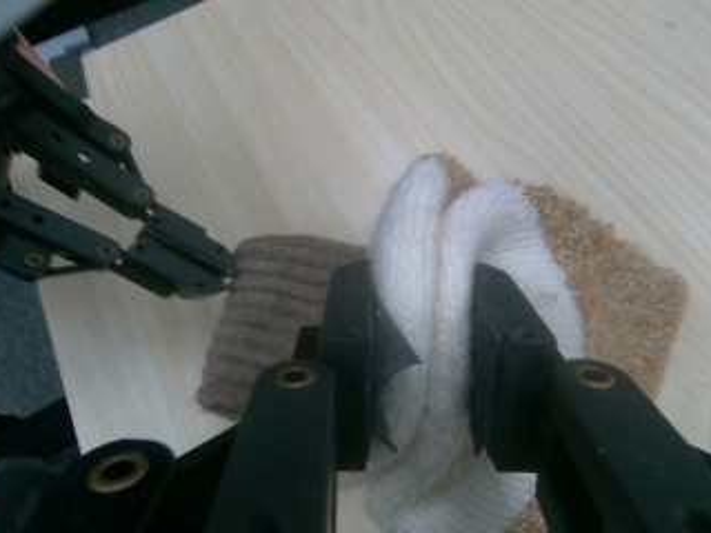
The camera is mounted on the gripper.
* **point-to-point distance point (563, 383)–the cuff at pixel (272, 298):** 15.7 centimetres
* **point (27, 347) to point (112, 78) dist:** 91.1 centimetres
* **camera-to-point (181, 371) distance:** 23.9 centimetres
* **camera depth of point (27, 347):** 100.8 centimetres
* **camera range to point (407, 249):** 10.3 centimetres
